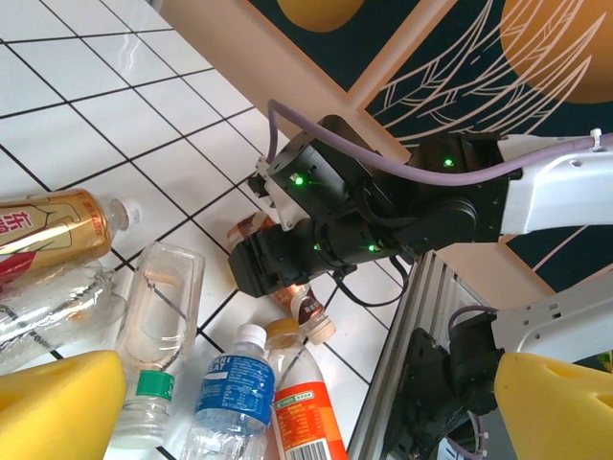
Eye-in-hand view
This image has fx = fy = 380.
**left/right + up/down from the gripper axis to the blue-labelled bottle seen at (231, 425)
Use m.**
0.062 meters left and 0.203 meters down.

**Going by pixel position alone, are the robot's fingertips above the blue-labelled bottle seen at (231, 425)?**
Yes.

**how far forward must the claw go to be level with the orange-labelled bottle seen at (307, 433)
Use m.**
0.141 meters.

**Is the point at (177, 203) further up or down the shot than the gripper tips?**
Up.

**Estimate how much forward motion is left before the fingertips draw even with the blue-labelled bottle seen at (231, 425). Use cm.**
13.4 centimeters.

